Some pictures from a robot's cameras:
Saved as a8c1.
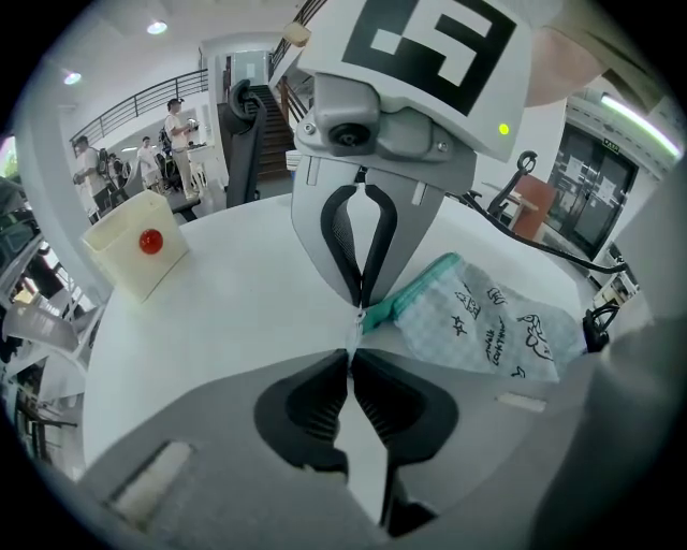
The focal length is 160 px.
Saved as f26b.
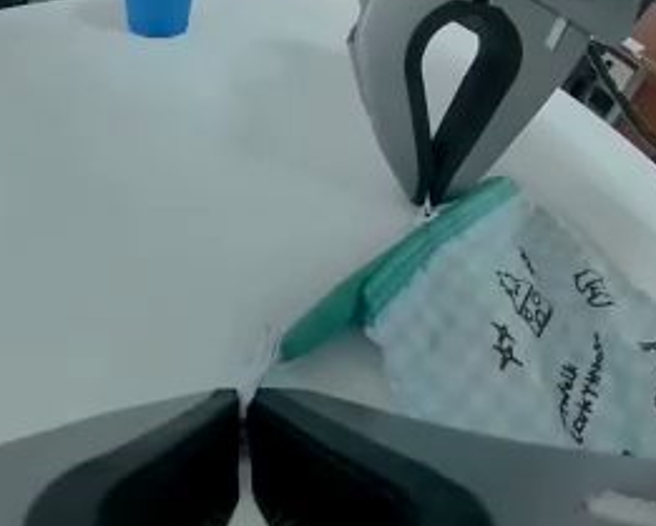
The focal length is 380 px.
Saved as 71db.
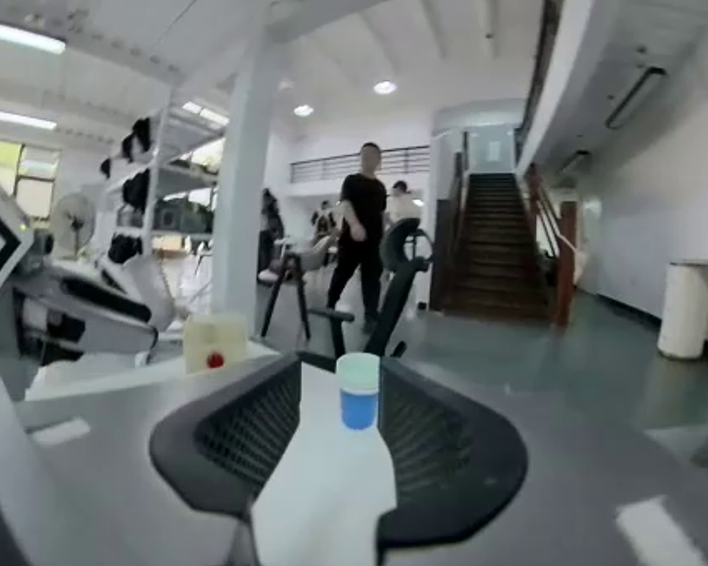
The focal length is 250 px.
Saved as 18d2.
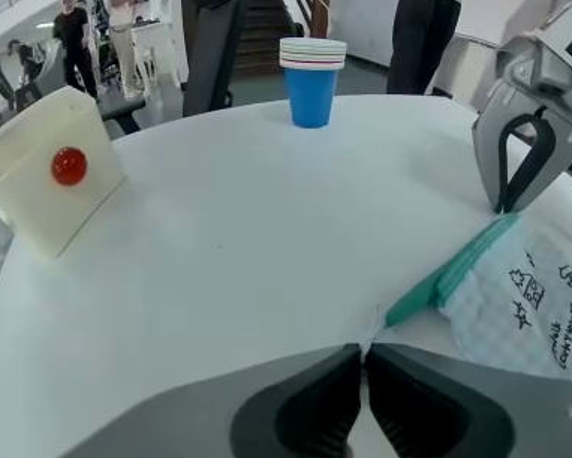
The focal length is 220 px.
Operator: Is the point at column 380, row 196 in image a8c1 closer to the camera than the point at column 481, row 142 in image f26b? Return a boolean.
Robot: true
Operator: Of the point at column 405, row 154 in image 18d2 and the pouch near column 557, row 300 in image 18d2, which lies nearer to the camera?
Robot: the pouch near column 557, row 300 in image 18d2
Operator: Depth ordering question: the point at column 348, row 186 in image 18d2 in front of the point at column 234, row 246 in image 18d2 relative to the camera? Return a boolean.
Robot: false
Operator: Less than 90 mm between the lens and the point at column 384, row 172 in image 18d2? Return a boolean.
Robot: false
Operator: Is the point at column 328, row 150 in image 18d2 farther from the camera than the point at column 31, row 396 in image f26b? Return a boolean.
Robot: true
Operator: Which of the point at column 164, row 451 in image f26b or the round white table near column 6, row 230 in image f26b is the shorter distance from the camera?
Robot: the point at column 164, row 451 in image f26b
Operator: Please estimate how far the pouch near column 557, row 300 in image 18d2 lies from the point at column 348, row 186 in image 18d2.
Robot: approximately 181 mm
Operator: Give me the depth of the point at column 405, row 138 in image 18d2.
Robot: approximately 247 mm
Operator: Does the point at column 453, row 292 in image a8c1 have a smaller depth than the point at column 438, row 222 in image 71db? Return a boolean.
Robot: true
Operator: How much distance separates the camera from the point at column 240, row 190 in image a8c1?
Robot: approximately 466 mm
